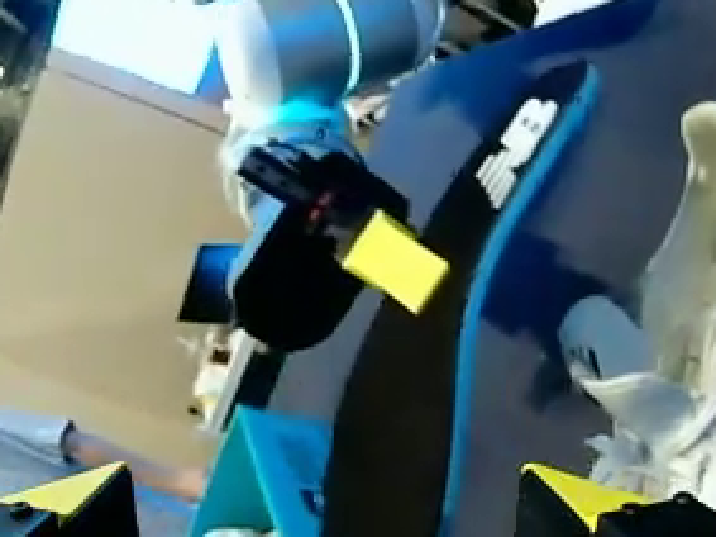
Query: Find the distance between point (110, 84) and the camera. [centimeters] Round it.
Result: It's roughly 205 cm from the lens.
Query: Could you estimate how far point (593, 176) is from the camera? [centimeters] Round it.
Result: Depth: 46 cm.
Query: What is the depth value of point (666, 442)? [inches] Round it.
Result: Estimated at 8 in.
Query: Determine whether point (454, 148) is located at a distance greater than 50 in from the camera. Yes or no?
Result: No.
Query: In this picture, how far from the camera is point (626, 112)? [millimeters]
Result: About 442 mm.
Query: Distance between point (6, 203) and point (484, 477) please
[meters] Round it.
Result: It comes to 2.40 m.
